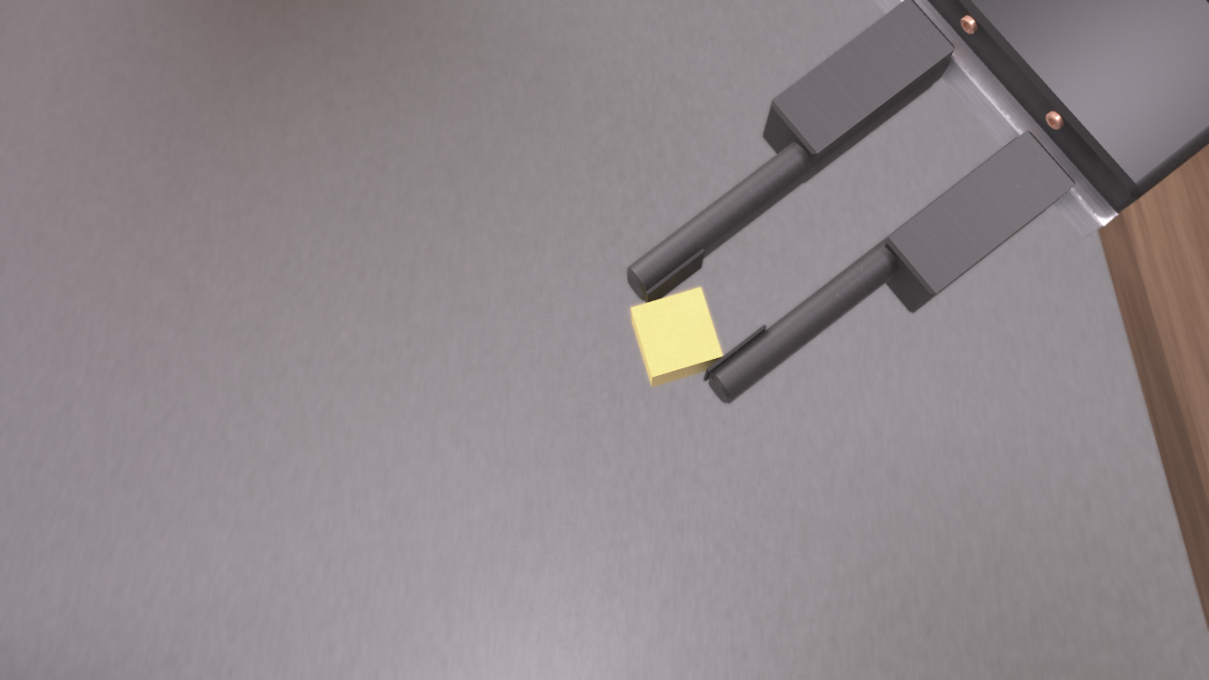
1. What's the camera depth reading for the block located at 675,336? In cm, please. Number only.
30.4
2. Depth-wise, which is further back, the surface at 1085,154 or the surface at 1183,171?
surface at 1183,171
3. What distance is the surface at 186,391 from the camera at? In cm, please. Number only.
149.5
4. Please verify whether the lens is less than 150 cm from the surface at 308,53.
No
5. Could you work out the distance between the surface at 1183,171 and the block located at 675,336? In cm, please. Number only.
26.1
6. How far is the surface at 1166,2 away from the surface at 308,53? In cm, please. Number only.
170.9
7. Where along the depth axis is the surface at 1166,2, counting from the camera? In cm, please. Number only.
30.3
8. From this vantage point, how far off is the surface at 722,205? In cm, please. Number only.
31.0
